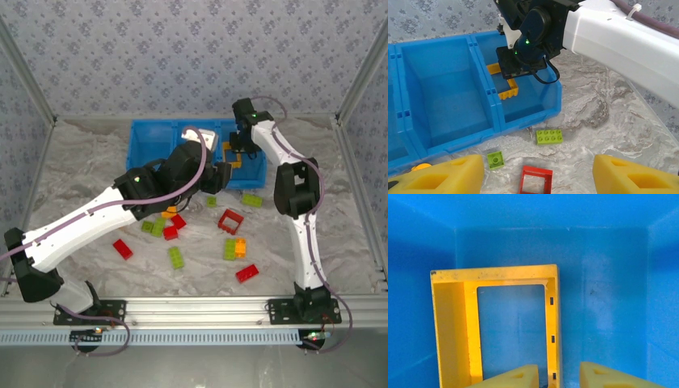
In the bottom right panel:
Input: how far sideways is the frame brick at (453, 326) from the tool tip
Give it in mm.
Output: left: 62 millimeters
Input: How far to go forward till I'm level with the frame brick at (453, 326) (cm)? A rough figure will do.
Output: 3 centimeters
